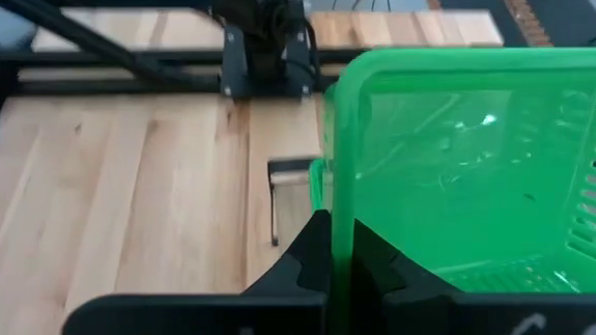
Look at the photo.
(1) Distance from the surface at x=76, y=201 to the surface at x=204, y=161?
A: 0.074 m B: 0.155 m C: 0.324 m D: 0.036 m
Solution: B
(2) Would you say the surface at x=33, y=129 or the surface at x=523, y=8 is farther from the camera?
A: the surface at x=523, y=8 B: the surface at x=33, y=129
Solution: A
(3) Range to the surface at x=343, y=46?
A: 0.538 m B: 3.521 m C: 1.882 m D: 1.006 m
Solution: A
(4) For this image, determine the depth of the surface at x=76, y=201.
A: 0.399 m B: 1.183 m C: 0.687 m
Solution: A
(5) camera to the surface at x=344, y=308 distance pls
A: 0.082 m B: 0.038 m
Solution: A
